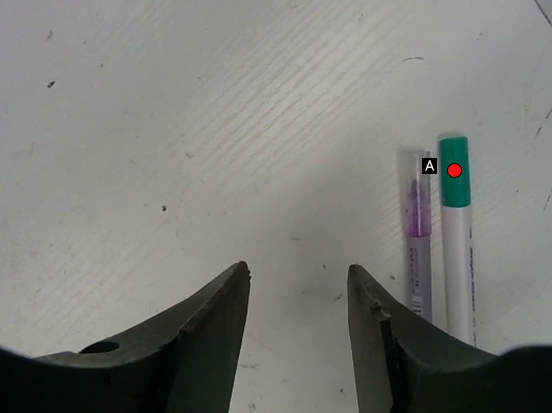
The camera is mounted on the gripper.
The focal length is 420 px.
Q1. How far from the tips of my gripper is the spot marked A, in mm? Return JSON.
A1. {"answer_mm": 87}

